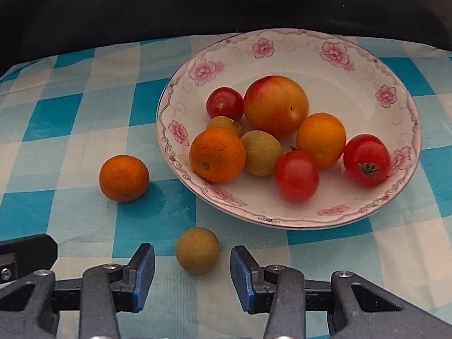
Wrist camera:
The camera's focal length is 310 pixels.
Question: If this photo were flipped top-to-bottom, which side of the small yellow-brown fruit at 198,250 would the loose tangerine at 123,178 be on: left or right?
Answer: Left

Question: Would sliding the loose tangerine at 123,178 a little rightward in the image bring it nearer to the small yellow-brown fruit at 198,250?
Answer: Yes

